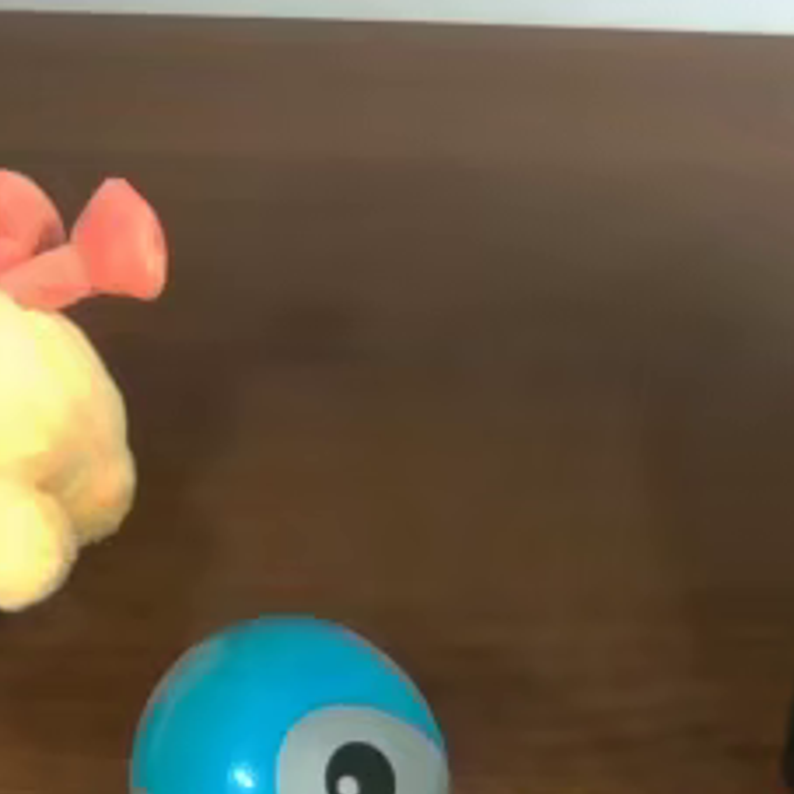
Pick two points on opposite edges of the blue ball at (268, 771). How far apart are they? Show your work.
Real size ≈ 5.4 cm
Edges: (134, 771), (445, 771)
Size in pixels = 445 − 134 = 311 px
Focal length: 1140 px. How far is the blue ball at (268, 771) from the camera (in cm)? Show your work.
Depth = focal length × real size / size in pixels = 1140 × 5.4 / 311 = 19.8 cm
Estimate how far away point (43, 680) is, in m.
0.266
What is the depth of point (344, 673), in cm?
20.0
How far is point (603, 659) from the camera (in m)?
0.274
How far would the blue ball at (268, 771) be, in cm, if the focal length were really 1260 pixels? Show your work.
Depth = focal length × real size / size in pixels = 1260 × 5.4 / 311 = 21.9 cm
